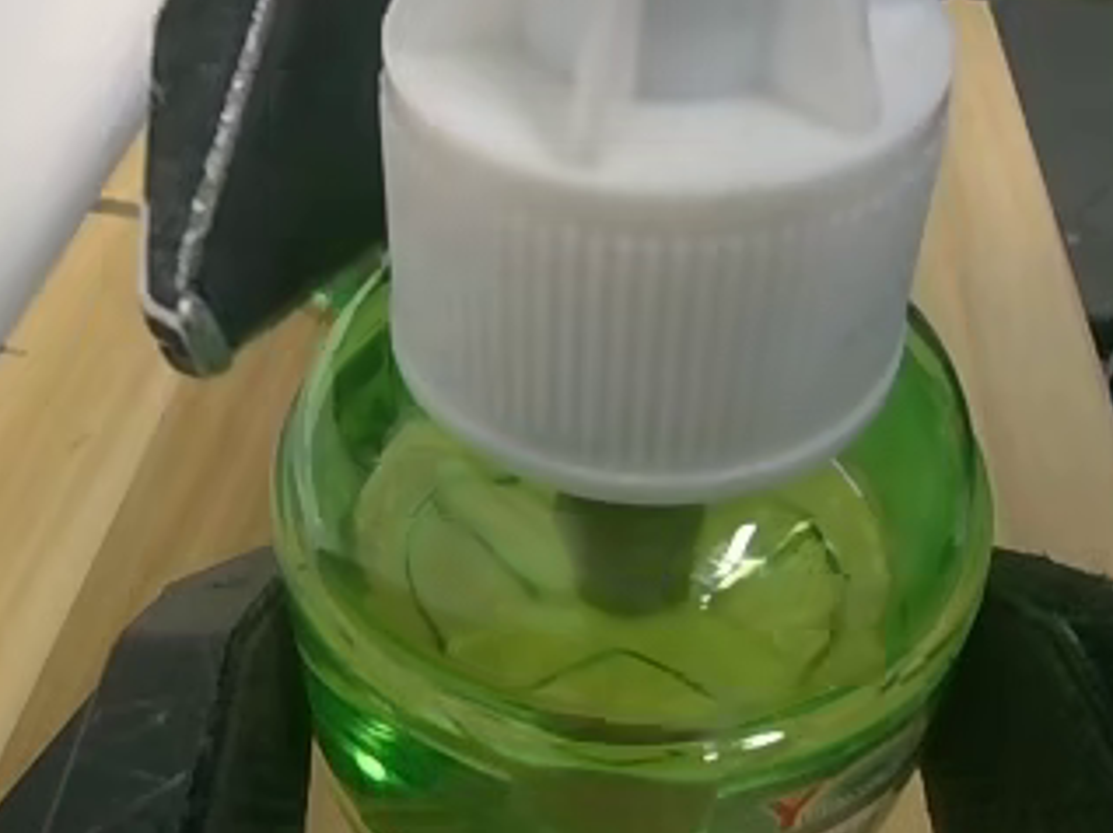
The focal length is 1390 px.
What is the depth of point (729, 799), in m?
0.074
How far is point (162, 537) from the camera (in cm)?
31.7
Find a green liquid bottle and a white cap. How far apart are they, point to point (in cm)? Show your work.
Green liquid bottle: at (614, 726), depth ≈ 7.1 cm
White cap: at (670, 40), depth ≈ 5.4 cm
Gap in the image plane ≈ 3.0 cm
Depth gap = 7.1 - 5.4 = 1.7 cm
Distance = √(gap in the image plane² + depth gap²) = √(3.0² + 1.7²) = 3.4 cm
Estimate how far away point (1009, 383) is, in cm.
34.9
